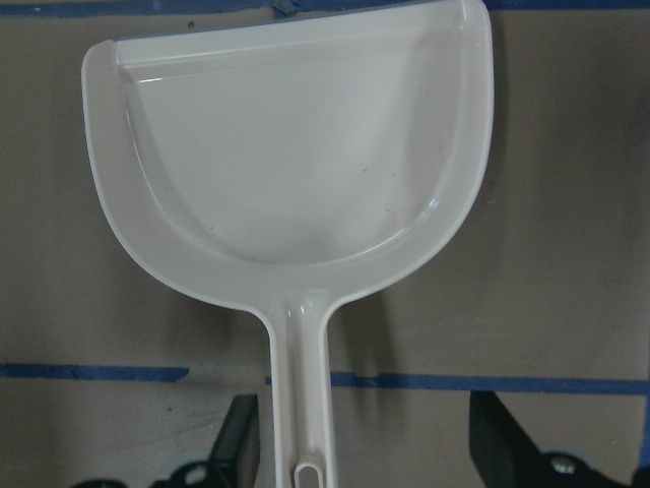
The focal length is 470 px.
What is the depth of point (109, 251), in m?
0.320
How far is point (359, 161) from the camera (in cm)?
30.2
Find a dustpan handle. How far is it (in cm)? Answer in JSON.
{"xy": [303, 424], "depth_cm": 24.3}
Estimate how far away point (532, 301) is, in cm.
30.6
